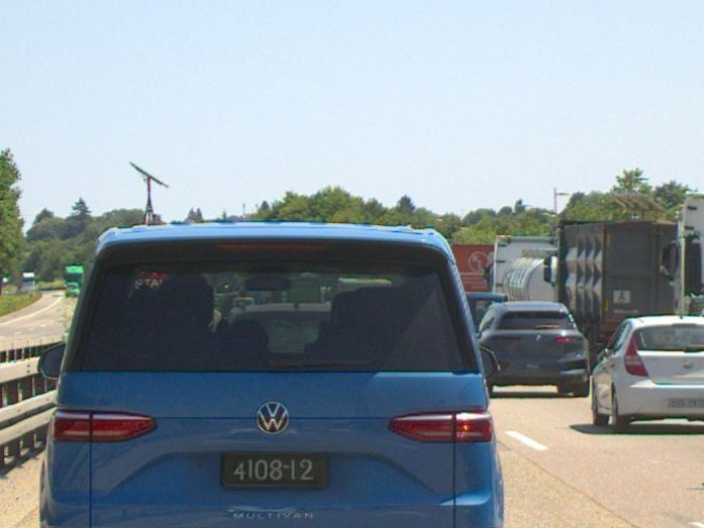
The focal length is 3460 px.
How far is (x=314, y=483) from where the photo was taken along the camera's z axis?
13.5 meters

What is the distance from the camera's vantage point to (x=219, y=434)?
1337 centimetres

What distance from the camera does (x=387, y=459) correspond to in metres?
13.4

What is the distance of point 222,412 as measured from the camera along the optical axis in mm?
13364

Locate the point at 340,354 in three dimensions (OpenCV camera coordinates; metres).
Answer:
(-0.04, 0.35, 13.46)

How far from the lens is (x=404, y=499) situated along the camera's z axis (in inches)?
527

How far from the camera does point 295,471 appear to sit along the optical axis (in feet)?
44.2

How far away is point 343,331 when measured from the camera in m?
13.4

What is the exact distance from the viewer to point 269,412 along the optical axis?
13.4 meters

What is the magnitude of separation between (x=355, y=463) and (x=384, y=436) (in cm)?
16

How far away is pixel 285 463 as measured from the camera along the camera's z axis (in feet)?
44.0

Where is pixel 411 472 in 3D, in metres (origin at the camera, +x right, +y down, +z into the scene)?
(0.23, 0.81, 13.42)

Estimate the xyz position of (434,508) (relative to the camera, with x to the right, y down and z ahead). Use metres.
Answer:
(0.32, 0.94, 13.43)
